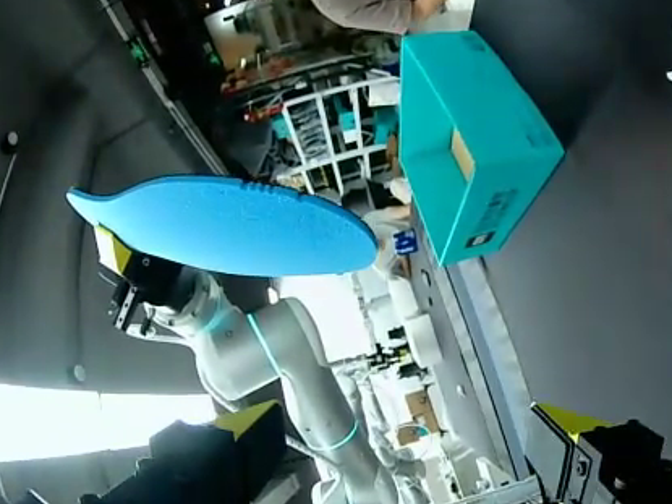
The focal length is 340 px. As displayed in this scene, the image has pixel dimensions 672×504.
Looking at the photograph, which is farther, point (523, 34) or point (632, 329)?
point (523, 34)

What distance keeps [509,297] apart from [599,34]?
0.594 m

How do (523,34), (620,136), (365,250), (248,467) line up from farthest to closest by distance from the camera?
(523,34) > (620,136) > (365,250) > (248,467)

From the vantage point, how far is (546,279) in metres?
0.505

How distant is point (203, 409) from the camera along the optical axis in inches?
86.43

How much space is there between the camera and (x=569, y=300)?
443 millimetres

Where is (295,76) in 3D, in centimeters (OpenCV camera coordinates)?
(-47.4, -173.1, 307.5)

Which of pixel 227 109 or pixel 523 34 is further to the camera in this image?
pixel 227 109

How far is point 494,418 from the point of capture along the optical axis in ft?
3.520

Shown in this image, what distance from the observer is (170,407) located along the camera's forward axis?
1.843m

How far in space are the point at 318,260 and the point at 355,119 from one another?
151.32 inches

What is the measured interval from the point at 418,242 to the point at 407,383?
10.092ft

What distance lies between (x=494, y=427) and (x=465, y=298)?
0.537 metres

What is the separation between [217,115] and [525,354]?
11.615 ft

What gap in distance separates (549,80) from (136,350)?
3571mm

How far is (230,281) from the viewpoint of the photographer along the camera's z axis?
523.7 cm

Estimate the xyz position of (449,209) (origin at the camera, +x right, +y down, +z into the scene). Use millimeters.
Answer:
(256, -100, 746)

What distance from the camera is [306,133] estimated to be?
3.660 meters

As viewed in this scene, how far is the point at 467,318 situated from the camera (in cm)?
116.2

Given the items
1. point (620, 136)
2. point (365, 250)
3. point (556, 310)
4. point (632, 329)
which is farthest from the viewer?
point (556, 310)

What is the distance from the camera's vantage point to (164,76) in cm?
289.2

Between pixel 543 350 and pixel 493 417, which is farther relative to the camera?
pixel 493 417

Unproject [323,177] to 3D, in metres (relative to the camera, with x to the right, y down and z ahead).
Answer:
(-0.208, -1.065, 4.828)
